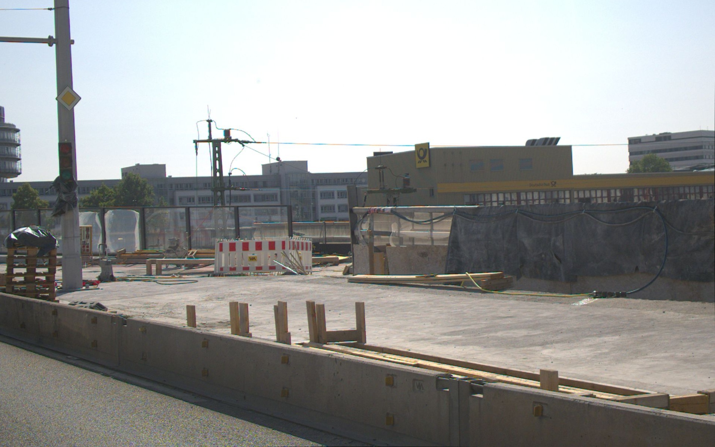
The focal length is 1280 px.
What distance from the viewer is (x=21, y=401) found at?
35.5 feet

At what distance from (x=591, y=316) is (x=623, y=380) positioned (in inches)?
199

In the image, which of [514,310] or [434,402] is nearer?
[434,402]

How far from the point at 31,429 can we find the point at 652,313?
9.63 m

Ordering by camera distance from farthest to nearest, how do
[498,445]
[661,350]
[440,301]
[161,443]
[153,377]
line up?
[440,301] > [661,350] > [153,377] > [161,443] > [498,445]

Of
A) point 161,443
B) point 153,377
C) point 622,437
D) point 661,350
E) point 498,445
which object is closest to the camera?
point 622,437

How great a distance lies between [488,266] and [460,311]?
5.32 meters

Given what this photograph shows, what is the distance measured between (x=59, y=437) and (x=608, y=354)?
6.43 meters

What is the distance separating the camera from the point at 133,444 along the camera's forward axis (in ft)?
28.6

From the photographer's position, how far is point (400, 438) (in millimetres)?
8059

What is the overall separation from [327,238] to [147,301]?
2178 centimetres

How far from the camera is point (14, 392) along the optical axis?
11.4 meters

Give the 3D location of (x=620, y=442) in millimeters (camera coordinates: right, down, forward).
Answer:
(1301, 1090, 6255)

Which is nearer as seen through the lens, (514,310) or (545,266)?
(514,310)

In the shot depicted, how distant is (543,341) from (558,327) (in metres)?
1.07

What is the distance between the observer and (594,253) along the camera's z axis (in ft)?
68.8

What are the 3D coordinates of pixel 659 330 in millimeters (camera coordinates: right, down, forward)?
(3567, 1294, 14944)

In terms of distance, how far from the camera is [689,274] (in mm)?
18998

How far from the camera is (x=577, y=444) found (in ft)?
21.4

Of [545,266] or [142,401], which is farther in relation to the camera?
[545,266]

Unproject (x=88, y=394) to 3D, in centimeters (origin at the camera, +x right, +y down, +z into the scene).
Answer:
(-233, 152, 1114)

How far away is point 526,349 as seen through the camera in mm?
14127

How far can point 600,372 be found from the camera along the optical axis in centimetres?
1226
